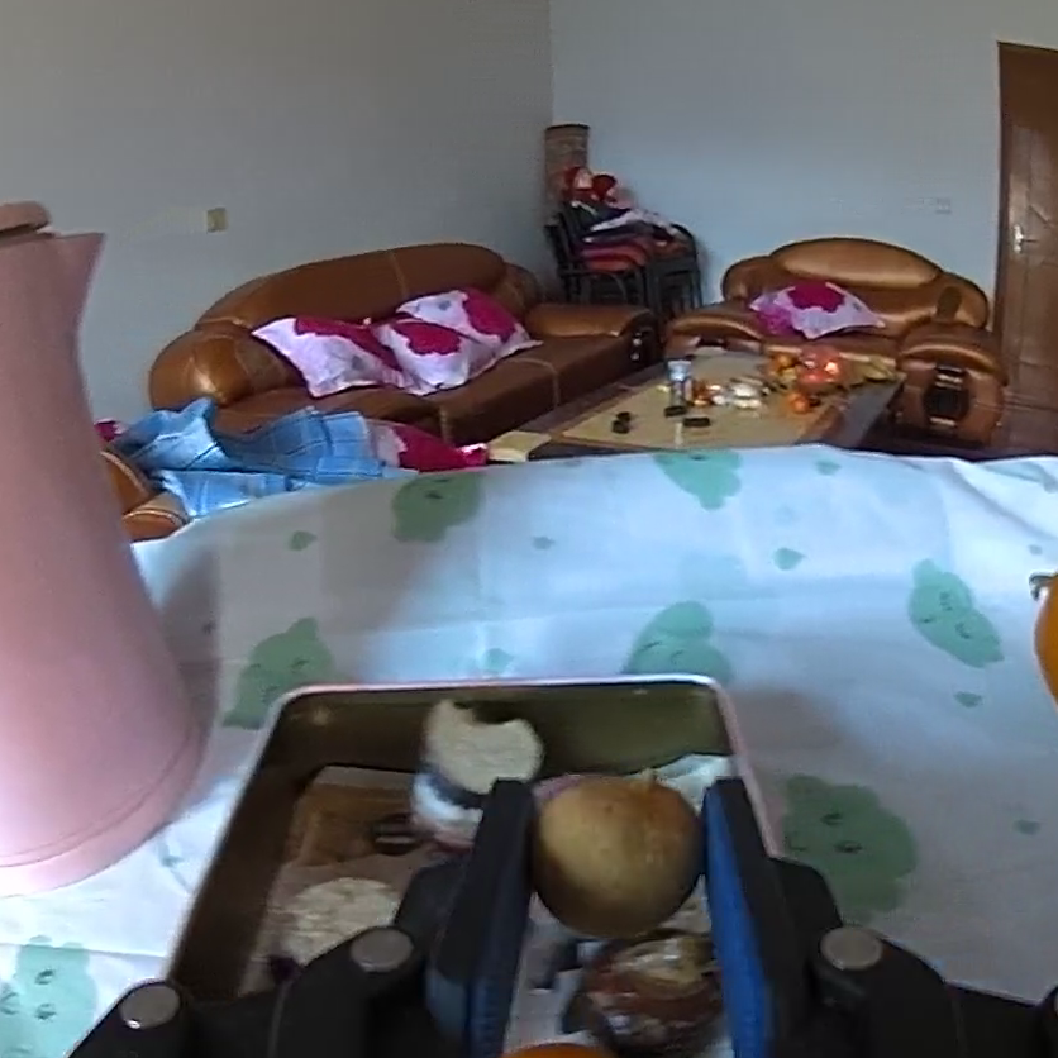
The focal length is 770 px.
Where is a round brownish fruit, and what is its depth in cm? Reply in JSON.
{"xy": [615, 853], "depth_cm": 10.4}
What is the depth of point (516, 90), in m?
3.63
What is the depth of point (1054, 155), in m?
3.12
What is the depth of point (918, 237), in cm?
361.3
